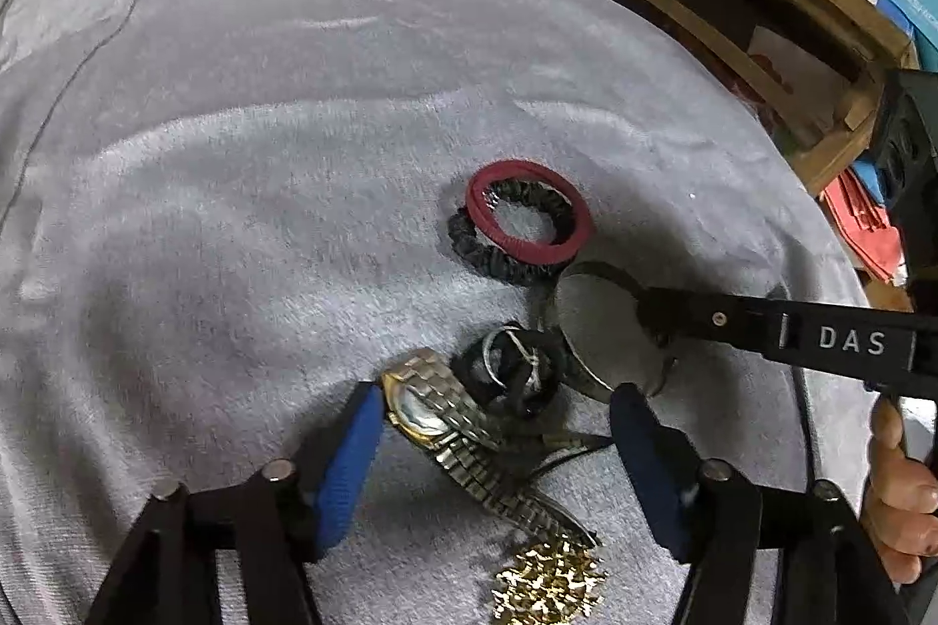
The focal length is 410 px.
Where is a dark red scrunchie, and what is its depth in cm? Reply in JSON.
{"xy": [528, 251], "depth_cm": 15.1}
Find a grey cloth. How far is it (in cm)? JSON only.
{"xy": [224, 134], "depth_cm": 15.5}
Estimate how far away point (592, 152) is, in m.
0.224
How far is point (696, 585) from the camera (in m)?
0.045
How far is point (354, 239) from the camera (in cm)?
14.8
